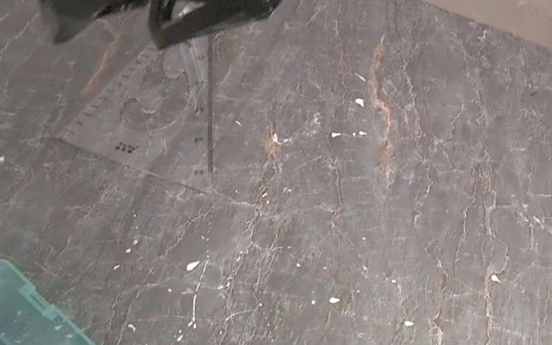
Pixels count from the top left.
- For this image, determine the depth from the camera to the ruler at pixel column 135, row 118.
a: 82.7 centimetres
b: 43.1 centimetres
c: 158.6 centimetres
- b
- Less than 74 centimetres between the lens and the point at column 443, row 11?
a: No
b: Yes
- b
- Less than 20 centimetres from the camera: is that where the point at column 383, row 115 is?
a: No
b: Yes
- a
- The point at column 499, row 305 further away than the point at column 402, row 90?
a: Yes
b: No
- b
